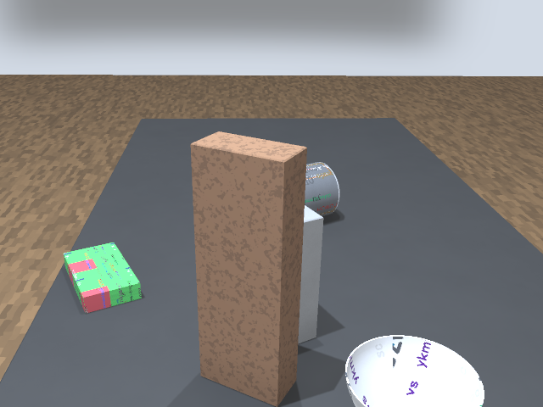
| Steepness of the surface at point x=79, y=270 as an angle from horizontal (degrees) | 0 |
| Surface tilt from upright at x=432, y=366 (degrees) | 26 |
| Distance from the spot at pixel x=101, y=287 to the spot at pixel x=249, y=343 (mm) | 178 |
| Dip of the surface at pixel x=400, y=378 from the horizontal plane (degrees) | 57 |
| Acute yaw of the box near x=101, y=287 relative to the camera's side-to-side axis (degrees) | 60 |
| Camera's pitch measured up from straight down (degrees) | 66 |
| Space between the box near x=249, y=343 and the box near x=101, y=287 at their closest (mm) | 110 |
